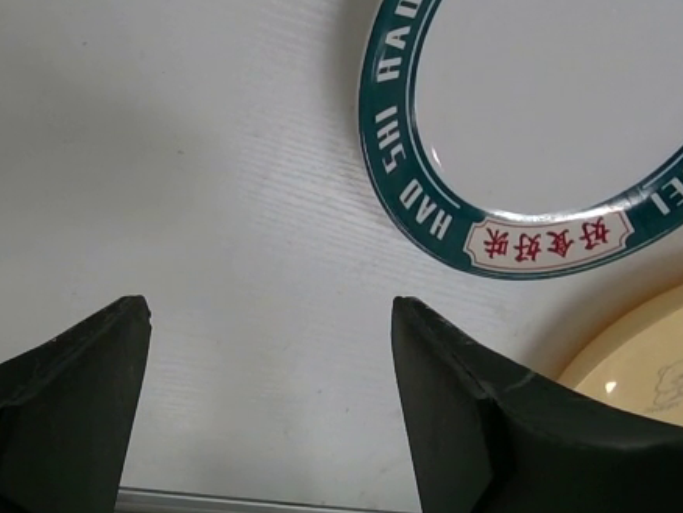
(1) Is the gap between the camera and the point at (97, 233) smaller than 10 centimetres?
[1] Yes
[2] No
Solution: 2
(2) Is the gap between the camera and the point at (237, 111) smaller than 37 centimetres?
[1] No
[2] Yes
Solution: 2
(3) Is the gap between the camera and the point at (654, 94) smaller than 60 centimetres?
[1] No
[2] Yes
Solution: 2
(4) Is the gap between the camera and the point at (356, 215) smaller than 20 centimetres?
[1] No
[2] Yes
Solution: 1
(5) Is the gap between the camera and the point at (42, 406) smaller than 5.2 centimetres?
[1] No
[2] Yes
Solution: 1
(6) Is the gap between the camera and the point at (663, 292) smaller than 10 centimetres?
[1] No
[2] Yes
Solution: 1
